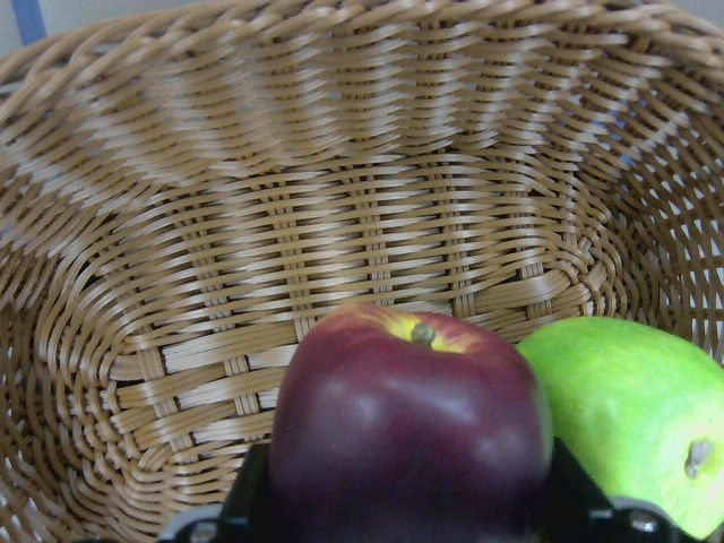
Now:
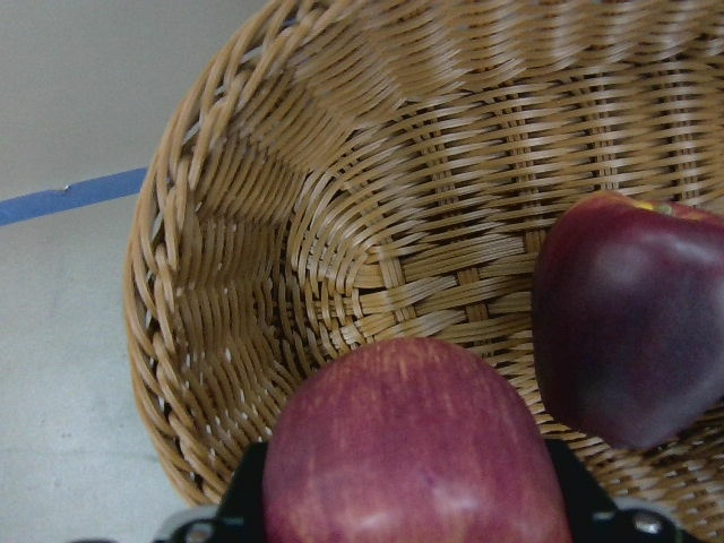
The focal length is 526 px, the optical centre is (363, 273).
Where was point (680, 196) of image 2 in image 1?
[454, 285]
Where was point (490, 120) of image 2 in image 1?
[256, 207]
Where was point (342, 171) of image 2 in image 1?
[97, 255]
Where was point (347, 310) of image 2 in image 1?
[104, 404]
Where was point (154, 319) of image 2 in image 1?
out of view
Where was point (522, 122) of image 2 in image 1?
[289, 210]
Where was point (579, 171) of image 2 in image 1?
[349, 260]
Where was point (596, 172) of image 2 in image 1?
[367, 261]
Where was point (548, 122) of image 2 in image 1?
[316, 210]
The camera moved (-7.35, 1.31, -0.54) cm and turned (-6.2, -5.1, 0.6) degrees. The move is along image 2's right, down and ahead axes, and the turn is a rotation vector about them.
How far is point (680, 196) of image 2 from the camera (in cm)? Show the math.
Match in image 1: (454, 285)
Lens distortion: small
With the camera's turn undone = (454, 285) rotated by (6.2, 5.1, -0.6) degrees = (503, 226)
Shift in x = 503 - 680 = -177 px
Pixels from centre = 503 - 363 = 140 px
Depth = (focal length * move right - pixels from centre * move ahead) / shift = (526 * (-7.35) - 140 * (-0.54)) / (-177) = (-3866.1 - (-75.6)) / (-177) = -3790.5 / (-177) = 21.4 cm
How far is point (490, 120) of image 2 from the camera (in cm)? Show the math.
Match in image 1: (256, 207)
Lens distortion: small
With the camera's turn undone = (256, 207) rotated by (6.2, 5.1, -0.6) degrees = (301, 150)
Shift in x = 301 - 490 = -189 px
Pixels from centre = 301 - 363 = -62 px
Depth = (focal length * move right - pixels from centre * move ahead) / shift = (526 * (-7.35) - (-62) * (-0.54)) / (-189) = (-3866.1 - 33.48) / (-189) = -3899.58 / (-189) = 20.6 cm
